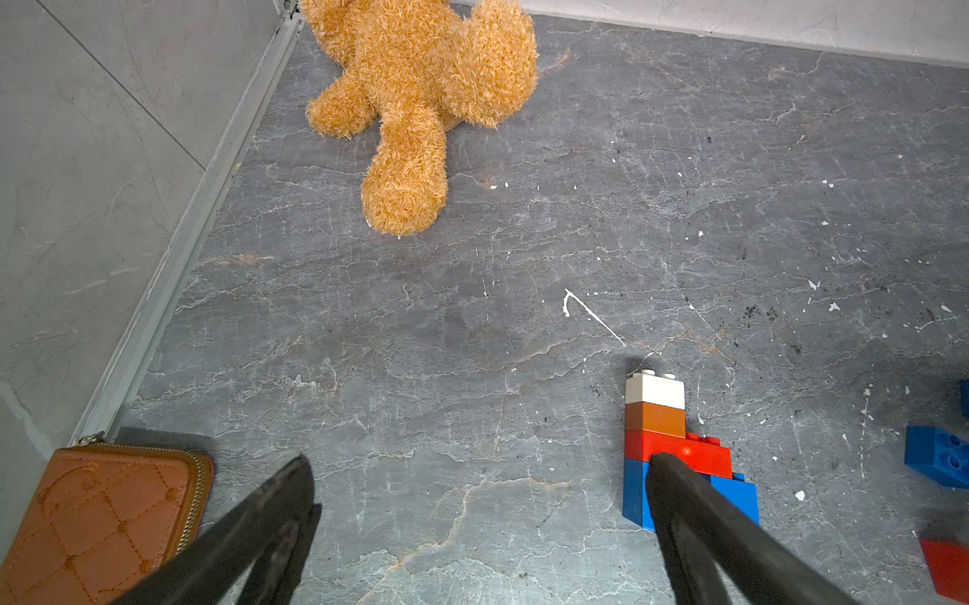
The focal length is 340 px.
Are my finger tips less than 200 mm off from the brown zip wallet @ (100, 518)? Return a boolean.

False

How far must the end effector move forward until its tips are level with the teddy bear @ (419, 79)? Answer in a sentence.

The along-axis distance from the fingertips to the teddy bear @ (419, 79) works out to 292 mm.

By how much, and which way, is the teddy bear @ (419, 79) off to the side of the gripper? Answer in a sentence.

Relative to the jaws, the side-to-side position of the teddy bear @ (419, 79) is 58 mm left.

